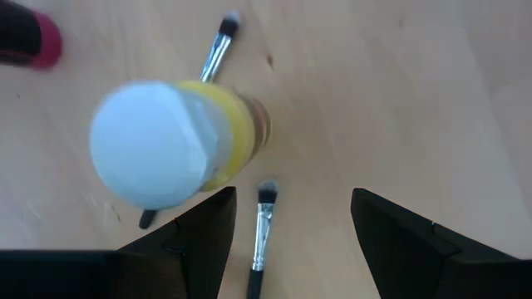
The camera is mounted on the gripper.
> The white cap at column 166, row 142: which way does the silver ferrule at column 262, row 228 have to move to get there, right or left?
left
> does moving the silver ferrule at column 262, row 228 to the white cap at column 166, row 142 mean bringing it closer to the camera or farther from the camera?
closer
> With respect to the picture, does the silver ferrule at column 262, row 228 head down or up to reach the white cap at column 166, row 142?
up
